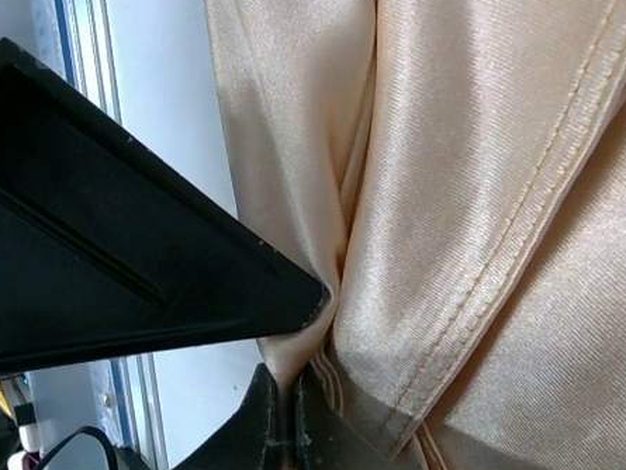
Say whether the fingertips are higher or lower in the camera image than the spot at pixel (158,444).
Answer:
higher
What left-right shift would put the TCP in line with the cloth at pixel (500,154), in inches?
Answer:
right 1.6
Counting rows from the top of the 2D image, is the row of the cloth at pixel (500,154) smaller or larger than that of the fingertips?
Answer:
smaller
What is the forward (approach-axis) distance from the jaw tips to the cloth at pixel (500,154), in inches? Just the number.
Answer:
0.2
